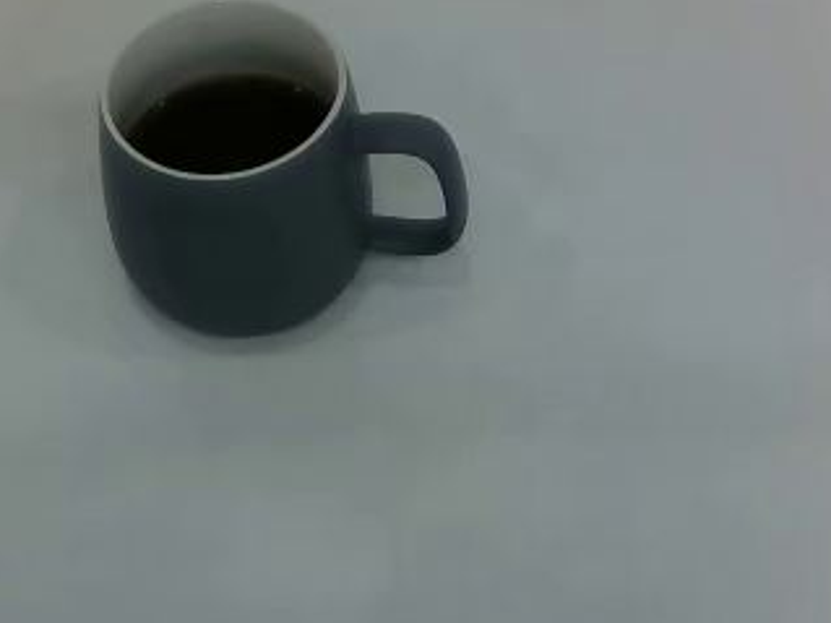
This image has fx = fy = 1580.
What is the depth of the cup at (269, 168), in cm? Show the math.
True size ≈ 10.8 cm
Edge pixels: (188, 8), (336, 298)
Apparent size = sqrt((336 - 188)^2 + (298 - 8)^2) = 326 px
Distance from the camera = focal length * true size / apparent size = 1580 * 10.8 / 326 = 52.3 cm
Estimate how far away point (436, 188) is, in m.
0.588
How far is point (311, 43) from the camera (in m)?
0.521
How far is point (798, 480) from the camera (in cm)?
51.7
